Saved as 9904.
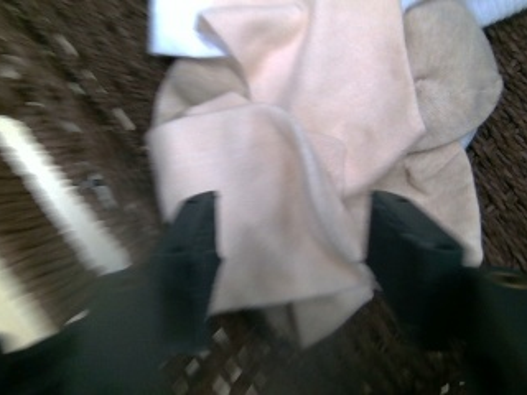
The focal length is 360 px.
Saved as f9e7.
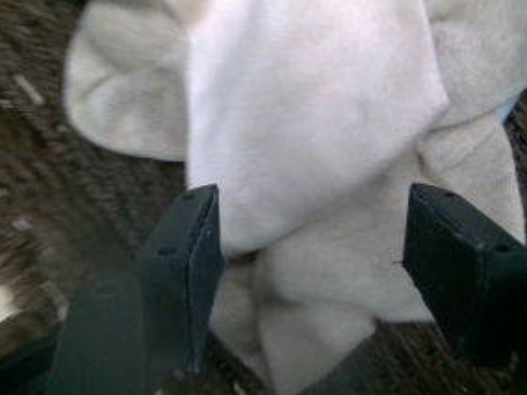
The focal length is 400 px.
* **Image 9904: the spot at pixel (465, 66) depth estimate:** 6 inches
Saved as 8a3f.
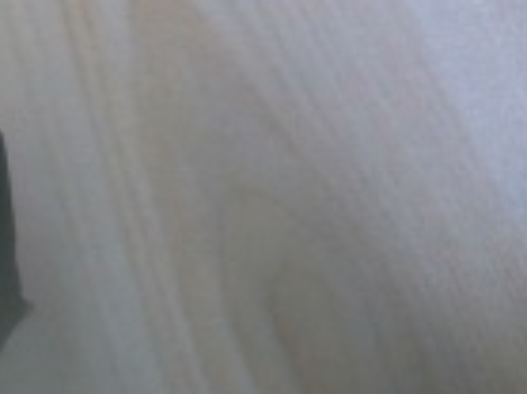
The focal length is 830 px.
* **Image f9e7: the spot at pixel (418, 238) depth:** 4 inches
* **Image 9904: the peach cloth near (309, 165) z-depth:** 5 inches
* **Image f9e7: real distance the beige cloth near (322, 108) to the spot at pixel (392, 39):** 1 inch
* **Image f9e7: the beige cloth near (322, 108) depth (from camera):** 4 inches
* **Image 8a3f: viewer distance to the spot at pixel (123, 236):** 5 inches
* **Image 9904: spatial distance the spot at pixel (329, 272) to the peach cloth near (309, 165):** 2 inches
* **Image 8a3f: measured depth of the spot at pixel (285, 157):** 5 inches
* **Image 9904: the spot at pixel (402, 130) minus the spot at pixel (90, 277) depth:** 1 inch
